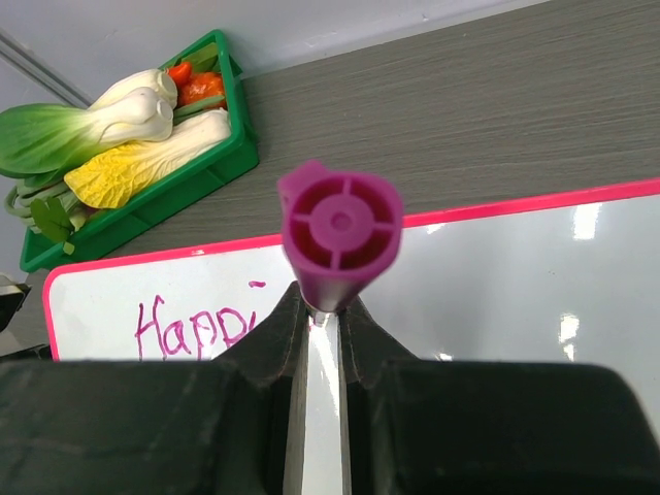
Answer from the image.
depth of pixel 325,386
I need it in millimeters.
202
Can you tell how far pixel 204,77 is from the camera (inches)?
20.5
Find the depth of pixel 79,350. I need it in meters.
0.274
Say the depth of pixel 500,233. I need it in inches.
6.5
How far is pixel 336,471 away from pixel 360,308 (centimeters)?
13.4
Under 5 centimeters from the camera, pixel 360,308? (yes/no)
no
